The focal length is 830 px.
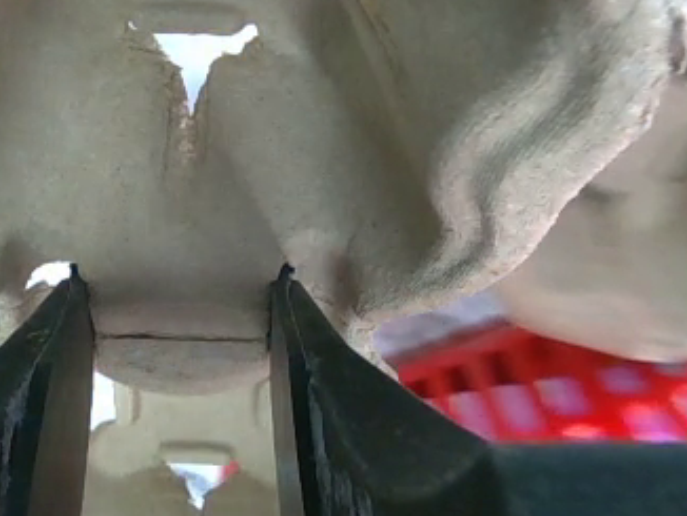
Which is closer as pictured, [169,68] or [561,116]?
[561,116]

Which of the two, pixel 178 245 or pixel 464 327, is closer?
pixel 178 245

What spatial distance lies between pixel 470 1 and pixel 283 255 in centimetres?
5.7

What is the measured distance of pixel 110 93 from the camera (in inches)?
4.98

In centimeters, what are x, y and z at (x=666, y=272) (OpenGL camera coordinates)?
(10.2, -0.4, -28.1)

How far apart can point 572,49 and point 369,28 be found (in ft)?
0.111

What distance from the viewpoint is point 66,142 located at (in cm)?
12.8

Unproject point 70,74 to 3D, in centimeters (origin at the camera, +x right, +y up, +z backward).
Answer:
(-4.3, 2.9, -12.3)

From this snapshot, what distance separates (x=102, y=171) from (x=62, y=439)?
0.048 metres

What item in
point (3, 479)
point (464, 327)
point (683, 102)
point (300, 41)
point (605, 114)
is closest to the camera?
point (3, 479)

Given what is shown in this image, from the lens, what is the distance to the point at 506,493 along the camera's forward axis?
3.9 cm

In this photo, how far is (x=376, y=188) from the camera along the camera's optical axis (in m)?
0.131

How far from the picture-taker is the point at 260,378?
0.157 metres

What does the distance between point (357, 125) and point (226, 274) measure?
3.5 cm

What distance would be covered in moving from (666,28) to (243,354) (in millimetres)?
90

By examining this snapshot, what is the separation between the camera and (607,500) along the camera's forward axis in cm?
3.5

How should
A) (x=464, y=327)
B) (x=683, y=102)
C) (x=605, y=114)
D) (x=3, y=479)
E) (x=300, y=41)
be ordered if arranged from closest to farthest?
(x=3, y=479) → (x=605, y=114) → (x=300, y=41) → (x=683, y=102) → (x=464, y=327)

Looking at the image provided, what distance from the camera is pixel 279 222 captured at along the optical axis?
0.452ft

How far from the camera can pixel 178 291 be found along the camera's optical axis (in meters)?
0.141

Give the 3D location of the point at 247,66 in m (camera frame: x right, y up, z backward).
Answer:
(-0.015, 0.030, -0.128)

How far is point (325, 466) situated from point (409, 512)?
3.0cm

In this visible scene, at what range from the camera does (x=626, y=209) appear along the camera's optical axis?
28.8cm

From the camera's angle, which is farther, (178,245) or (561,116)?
(178,245)
